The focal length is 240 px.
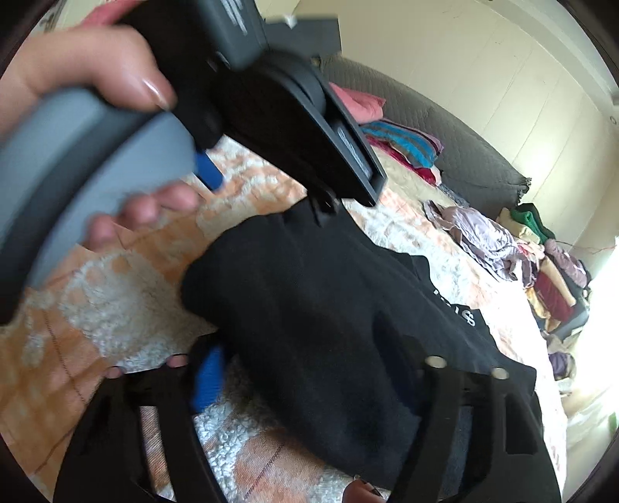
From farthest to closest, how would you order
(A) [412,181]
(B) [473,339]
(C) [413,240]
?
(A) [412,181], (C) [413,240], (B) [473,339]

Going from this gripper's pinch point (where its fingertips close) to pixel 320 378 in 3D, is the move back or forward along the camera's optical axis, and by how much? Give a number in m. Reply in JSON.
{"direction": "back", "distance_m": 0.025}

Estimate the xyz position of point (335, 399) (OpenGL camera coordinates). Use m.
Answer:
(0.013, -0.070, -0.099)

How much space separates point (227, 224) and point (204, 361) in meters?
0.138

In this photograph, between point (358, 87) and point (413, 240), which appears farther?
point (358, 87)

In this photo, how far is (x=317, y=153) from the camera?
0.090 meters

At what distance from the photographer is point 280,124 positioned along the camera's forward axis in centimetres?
8.1

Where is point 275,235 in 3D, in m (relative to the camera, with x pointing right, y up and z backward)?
(-0.023, 0.013, -0.165)

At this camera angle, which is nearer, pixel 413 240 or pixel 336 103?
pixel 336 103

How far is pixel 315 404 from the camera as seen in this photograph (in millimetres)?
92

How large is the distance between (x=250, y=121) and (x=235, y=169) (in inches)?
8.10

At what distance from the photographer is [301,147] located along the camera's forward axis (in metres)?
0.090

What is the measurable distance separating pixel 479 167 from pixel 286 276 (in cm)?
202.7

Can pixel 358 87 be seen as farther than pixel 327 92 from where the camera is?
Yes

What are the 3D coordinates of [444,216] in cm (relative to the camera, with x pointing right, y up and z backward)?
(42.9, 11.8, -65.4)

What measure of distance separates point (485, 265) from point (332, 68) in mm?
2053

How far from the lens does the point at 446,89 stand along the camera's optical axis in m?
1.461

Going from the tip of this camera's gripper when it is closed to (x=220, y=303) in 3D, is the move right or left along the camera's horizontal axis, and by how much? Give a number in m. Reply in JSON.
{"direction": "left", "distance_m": 0.045}

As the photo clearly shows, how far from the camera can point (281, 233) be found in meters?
0.169

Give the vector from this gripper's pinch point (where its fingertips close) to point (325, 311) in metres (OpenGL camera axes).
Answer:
(0.009, 0.003, -0.005)

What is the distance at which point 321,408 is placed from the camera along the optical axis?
0.092 metres

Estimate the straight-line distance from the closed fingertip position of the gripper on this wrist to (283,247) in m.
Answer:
0.053

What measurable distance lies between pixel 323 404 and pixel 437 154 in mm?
1767

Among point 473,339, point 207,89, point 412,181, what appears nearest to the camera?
point 207,89

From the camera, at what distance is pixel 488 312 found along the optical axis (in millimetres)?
331

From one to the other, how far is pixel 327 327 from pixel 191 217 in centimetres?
14.0

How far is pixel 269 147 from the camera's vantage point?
99 mm
